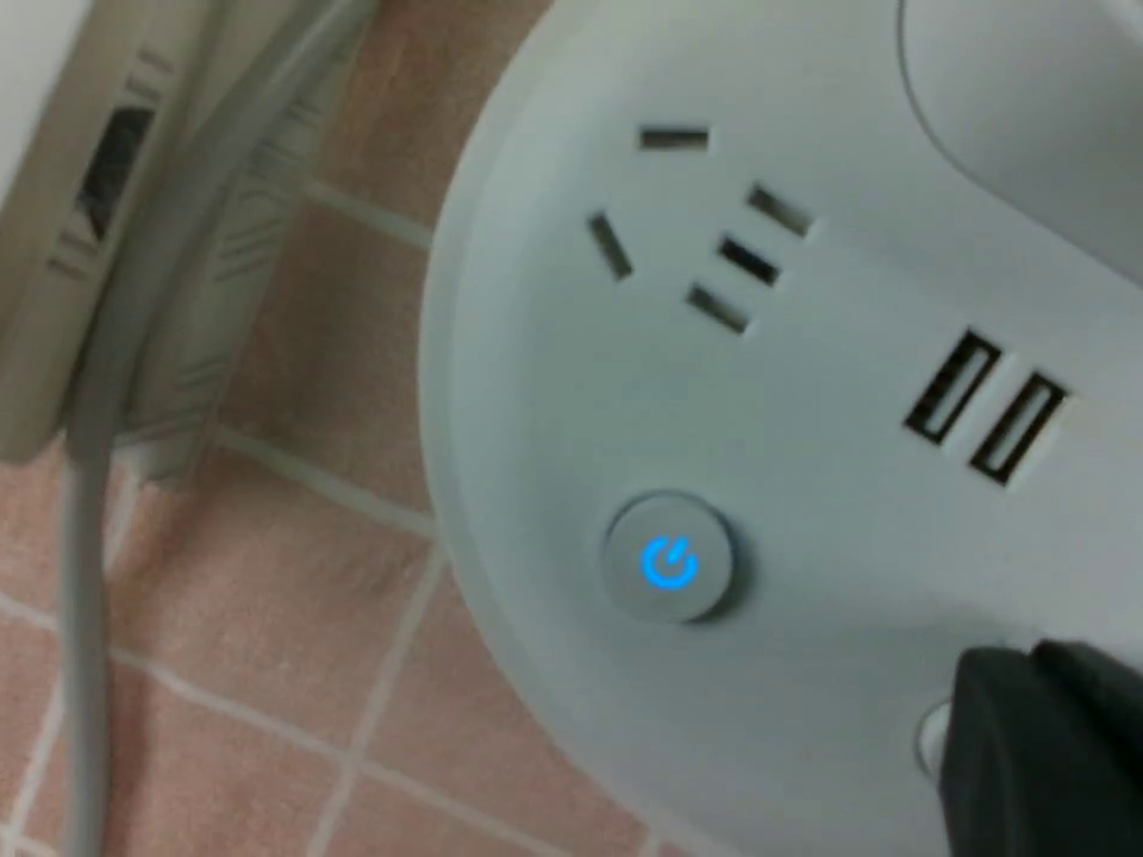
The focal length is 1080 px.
- grip width for the power button (cm): 1.5
- the power button distance to camera (cm): 12.7
